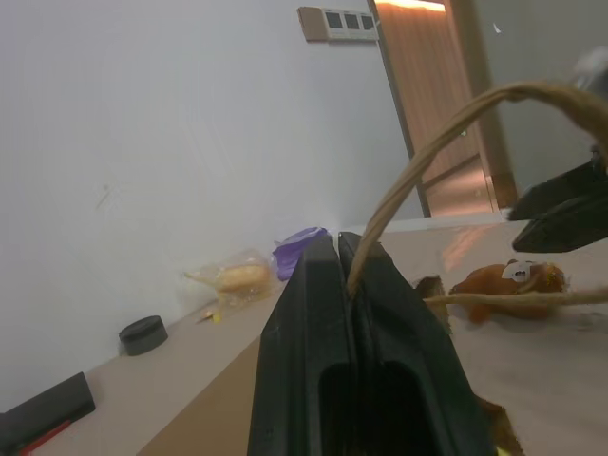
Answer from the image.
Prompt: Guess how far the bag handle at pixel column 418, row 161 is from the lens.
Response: 65 mm.

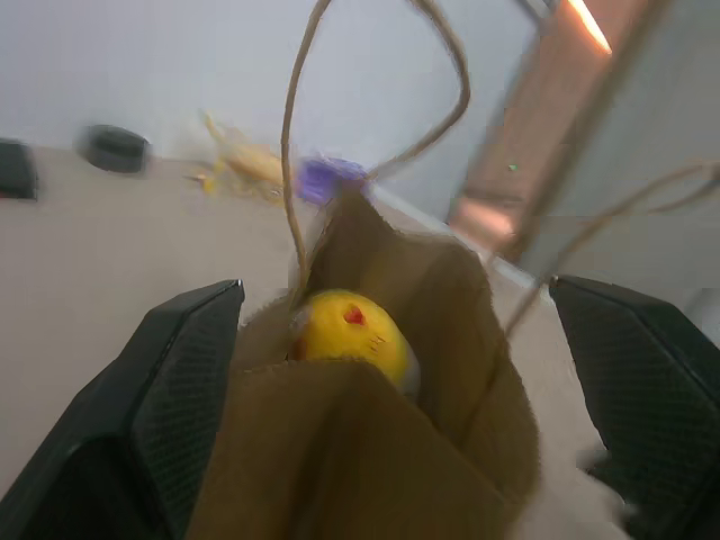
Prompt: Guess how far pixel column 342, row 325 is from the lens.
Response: 203 mm.

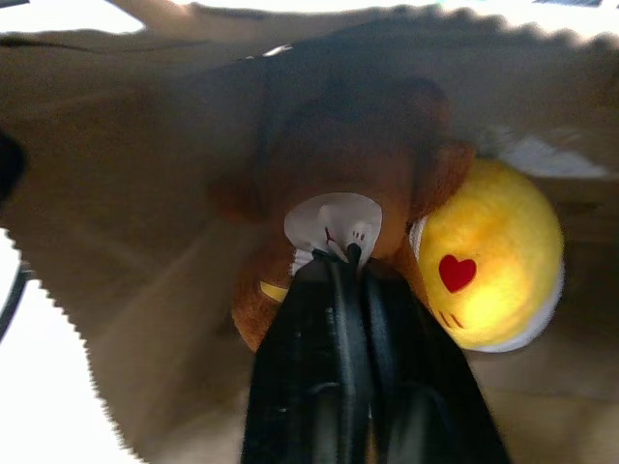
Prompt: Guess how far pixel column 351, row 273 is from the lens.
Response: 86 mm.

